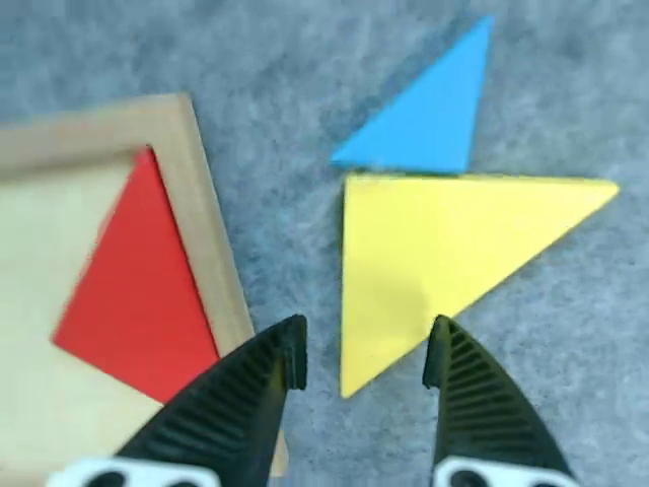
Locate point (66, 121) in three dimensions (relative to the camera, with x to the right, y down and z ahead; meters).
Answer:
(-0.066, -0.030, 0.112)

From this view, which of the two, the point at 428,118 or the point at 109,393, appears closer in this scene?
the point at 428,118

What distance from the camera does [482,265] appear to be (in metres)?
0.123

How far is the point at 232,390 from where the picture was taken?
3.62 inches

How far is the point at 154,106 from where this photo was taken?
110mm

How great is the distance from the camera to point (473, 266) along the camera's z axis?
0.405 feet

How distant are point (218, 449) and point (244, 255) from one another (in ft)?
0.206

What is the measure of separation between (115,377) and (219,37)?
10.2 centimetres

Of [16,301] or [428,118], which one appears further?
[16,301]

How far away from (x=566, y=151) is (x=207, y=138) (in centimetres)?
9.3

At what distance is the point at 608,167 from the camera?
11.9 cm

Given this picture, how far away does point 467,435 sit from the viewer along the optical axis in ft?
0.272

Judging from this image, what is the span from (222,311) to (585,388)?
0.375 ft

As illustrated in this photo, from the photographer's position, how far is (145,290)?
12.7 cm

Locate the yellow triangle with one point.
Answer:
(436, 250)

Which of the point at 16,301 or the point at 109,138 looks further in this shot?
the point at 16,301

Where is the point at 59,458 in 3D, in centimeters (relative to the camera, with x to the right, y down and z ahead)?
(-9.8, 7.6, 16.2)

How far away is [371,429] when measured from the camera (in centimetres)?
15.4
